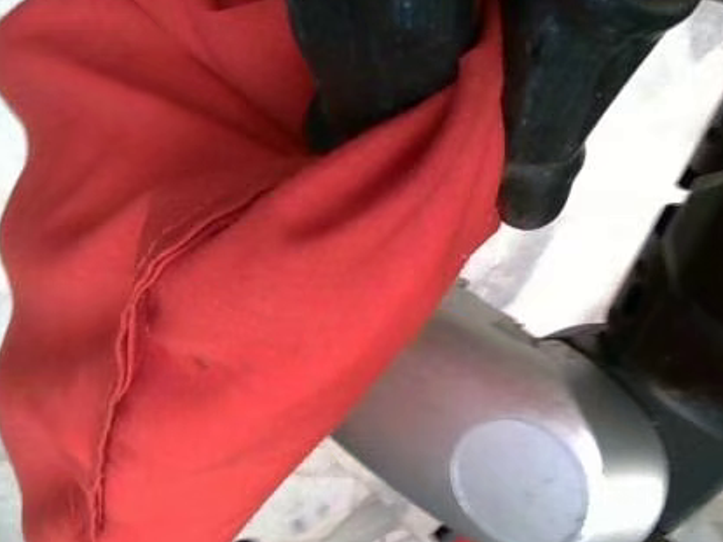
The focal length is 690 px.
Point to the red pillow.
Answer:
[206,252]

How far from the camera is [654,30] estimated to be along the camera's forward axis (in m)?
0.06

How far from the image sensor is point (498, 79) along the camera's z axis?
0.201 feet

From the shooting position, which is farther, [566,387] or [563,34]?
[566,387]

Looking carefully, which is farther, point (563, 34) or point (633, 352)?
point (633, 352)

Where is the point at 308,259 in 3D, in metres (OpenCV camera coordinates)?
(-0.005, -0.001, 0.069)

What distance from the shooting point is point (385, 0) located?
0.06 m

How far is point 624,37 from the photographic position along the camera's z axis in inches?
2.29

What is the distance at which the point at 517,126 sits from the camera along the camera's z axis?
68mm

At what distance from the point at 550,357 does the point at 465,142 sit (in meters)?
0.23

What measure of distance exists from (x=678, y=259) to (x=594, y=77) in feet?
0.66

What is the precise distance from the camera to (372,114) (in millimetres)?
65

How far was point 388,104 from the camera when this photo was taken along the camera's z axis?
64 millimetres

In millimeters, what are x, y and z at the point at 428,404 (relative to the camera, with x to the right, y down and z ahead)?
(26, 51, 266)

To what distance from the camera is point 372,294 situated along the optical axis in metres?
0.07

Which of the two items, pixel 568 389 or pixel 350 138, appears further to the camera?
pixel 568 389

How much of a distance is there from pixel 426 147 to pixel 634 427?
228 millimetres
